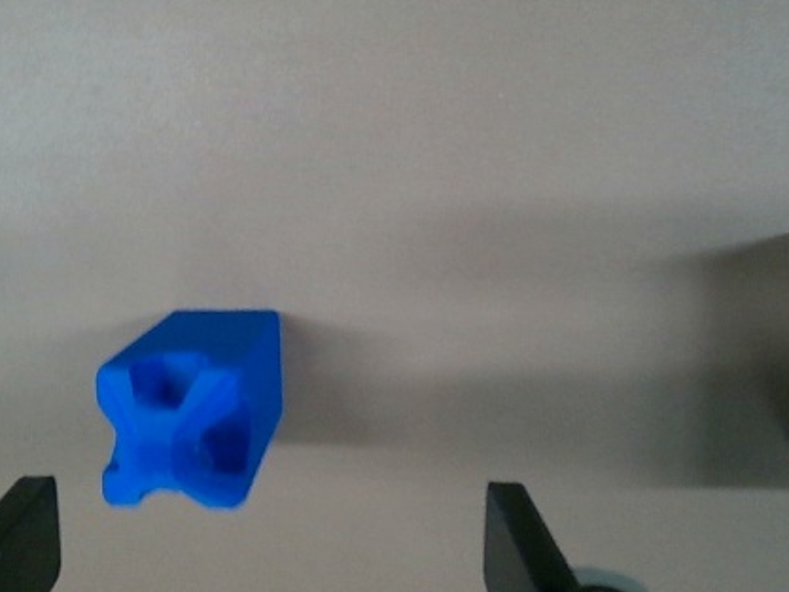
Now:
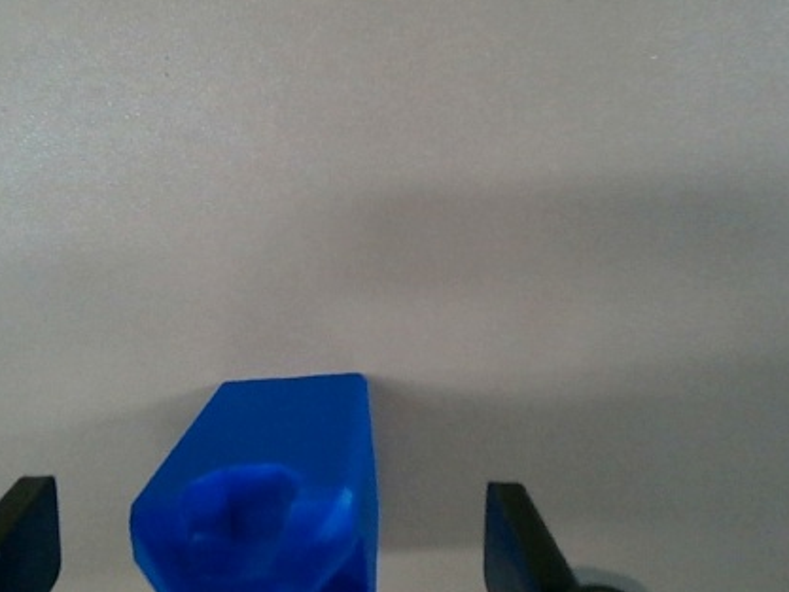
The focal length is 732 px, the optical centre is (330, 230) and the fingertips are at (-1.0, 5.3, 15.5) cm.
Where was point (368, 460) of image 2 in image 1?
[275, 371]
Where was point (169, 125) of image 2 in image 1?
[147, 118]
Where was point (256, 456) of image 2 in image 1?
[187, 348]
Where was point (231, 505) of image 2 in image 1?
[165, 380]
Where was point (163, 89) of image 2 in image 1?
[145, 91]
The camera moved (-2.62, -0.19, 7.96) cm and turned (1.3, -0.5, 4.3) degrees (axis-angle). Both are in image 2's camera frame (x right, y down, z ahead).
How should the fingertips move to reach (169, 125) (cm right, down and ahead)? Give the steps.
Match in image 1: (147, 118)
Lens distortion: small
Corrected for the turn = (147, 118) rotated by (-1.3, 0.5, -4.3) degrees = (147, 149)
Disparity in y = 149 - 125 = 24 px
Pixels from centre = 149 - 230 = -81 px
Depth = (focal length * move down - pixels from centre * move ahead) / disparity = (732 * (-0.19) - (-81) * 7.96) / 24 = (-139.08 - (-644.76)) / 24 = 505.68 / 24 = 21.1 cm
Right of the camera = (x - centre x) * depth / focal length = (169 - 330) * 21.1 / 732 = -4.6 cm
Down from the camera = (y - centre y) * depth / focal length = (125 - 230) * 21.1 / 732 = -3.0 cm
Offset = (right, down, depth) - fingertips = (-4.6, -3.0, 21.1) - (-1.0, 5.3, 15.5) = (-3.6, -8.3, 5.6) cm
Is that point where the fingertips would close? no
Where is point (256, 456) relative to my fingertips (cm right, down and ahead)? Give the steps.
Match in image 1: (187, 348)
Lens distortion: small
Corrected for the turn = (187, 348) rotated by (-1.3, 0.5, -4.3) degrees = (203, 375)
Disparity in y = 375 - 456 = -81 px
Pixels from centre = 375 - 230 = 145 px
Depth = (focal length * move down - pixels from centre * move ahead) / disparity = (732 * (-0.19) - 145 * 7.96) / (-81) = (-139.08 - 1154.2) / (-81) = -1293.28 / (-81) = 16.0 cm
Right of the camera = (x - centre x) * depth / focal length = (256 - 330) * 16.0 / 732 = -1.6 cm
Down from the camera = (y - centre y) * depth / focal length = (456 - 230) * 16.0 / 732 = 4.9 cm
Offset = (right, down, depth) - fingertips = (-1.6, 4.9, 16.0) - (-1.0, 5.3, 15.5) = (-0.6, -0.4, 0.5) cm
Is that point where the fingertips would close? yes
